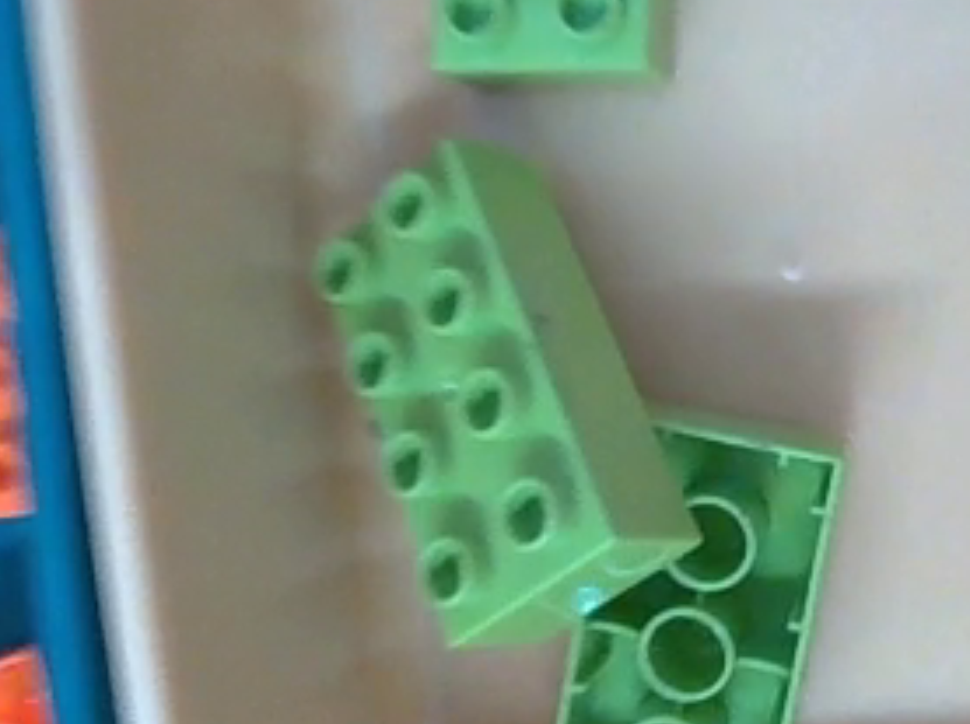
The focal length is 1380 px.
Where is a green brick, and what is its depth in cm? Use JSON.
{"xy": [523, 466], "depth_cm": 17.9}
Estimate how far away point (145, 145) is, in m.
0.177
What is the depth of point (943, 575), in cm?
20.1
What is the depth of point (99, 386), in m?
0.167
